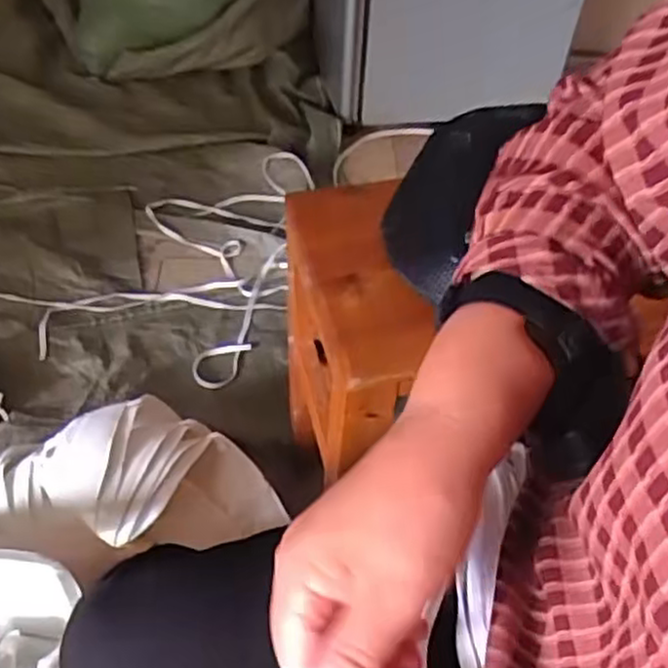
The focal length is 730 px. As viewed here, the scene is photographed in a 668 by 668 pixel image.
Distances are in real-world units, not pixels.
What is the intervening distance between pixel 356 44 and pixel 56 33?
2.137 ft

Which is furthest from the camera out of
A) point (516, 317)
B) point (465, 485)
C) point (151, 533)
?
point (151, 533)

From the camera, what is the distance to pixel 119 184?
1.417 m

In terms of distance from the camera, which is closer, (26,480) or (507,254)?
(507,254)

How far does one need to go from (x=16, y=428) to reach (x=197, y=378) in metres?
0.258

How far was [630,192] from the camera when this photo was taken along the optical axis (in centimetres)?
34.3

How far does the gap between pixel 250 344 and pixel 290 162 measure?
465 mm

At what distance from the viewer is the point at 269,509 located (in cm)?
86.7

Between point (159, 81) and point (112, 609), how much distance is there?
1.493m

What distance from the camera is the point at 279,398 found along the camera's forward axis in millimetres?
1097

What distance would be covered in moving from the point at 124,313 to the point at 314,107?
64.4 centimetres

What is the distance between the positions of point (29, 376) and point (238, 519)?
0.426 meters

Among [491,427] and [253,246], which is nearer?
[491,427]

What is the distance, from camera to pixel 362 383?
54.9 centimetres

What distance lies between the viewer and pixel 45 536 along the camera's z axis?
0.689 m

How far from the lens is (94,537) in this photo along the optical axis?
0.703 m

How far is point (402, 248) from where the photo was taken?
0.600 m

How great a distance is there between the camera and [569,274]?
0.331 meters

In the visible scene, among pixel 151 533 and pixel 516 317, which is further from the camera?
pixel 151 533

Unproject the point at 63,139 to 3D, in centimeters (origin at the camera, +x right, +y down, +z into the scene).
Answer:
(-53.5, -37.6, 149.9)

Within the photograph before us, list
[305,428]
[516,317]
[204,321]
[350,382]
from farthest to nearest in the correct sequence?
[204,321], [305,428], [350,382], [516,317]

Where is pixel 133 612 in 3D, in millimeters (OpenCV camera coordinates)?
(-107, 149, 373)

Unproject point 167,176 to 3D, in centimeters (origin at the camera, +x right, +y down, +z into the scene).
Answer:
(-32.6, -30.1, 147.3)
